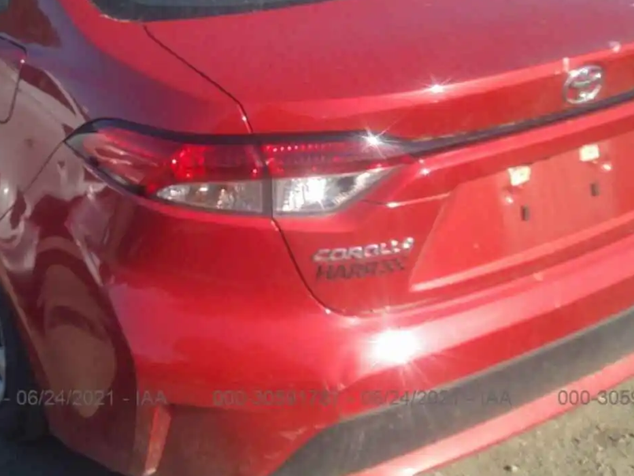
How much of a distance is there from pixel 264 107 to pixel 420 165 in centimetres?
33

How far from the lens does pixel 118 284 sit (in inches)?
84.3

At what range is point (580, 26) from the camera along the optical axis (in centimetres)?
236

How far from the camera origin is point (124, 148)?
2088mm

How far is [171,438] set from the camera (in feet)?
7.35

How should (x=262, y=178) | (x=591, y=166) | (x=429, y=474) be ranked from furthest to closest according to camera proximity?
(x=429, y=474)
(x=591, y=166)
(x=262, y=178)

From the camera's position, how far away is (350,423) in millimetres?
2204

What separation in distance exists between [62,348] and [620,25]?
144cm

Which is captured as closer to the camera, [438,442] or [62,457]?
[438,442]

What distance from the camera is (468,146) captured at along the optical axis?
2.17 metres

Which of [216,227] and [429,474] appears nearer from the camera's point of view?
[216,227]

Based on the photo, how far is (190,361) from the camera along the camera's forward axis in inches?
83.9

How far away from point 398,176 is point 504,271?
0.38 meters

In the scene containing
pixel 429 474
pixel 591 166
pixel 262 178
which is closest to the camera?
pixel 262 178

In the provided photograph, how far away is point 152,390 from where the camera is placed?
217cm

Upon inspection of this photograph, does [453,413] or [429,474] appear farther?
[429,474]

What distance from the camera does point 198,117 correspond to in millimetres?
2010

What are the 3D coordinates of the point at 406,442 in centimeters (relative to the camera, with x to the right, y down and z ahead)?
(19, 43, 232)

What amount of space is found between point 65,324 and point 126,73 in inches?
23.1

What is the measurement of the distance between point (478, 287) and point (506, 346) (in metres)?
0.14

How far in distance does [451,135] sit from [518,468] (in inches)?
50.0

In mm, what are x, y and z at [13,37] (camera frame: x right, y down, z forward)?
(-736, -484, 2476)

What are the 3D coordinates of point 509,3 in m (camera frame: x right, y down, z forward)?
(0.44, -0.54, 2.45)
